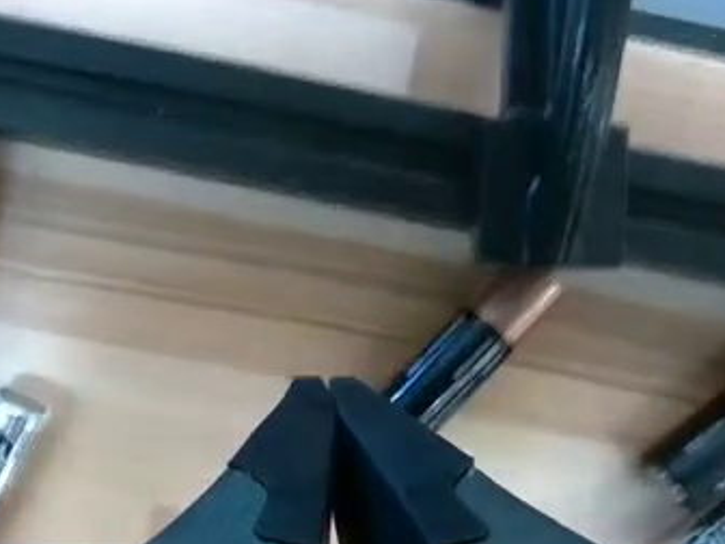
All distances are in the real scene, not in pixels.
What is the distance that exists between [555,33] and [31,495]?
0.14 metres

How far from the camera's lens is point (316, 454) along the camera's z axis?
0.08 meters

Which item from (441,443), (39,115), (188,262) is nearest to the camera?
(441,443)

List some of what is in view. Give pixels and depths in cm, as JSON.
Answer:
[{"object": "copper-topped battery", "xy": [471, 346], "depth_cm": 14.6}]

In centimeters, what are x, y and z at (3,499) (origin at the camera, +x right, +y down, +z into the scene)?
(-7.5, 4.8, 13.7)

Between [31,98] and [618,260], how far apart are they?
112mm

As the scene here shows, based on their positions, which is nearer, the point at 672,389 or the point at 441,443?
the point at 441,443

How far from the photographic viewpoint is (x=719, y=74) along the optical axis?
15.7 cm

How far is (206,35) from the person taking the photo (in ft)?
0.47

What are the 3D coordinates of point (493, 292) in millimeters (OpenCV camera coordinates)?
(27, 4, 151)

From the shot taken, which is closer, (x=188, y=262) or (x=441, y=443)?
(x=441, y=443)

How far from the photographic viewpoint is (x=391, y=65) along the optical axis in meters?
0.15

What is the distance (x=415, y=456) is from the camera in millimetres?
78

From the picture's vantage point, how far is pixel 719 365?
6.29 inches

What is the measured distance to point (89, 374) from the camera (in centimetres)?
14.2

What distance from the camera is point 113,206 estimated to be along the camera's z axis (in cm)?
14.3

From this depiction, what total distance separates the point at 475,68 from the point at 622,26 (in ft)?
0.10
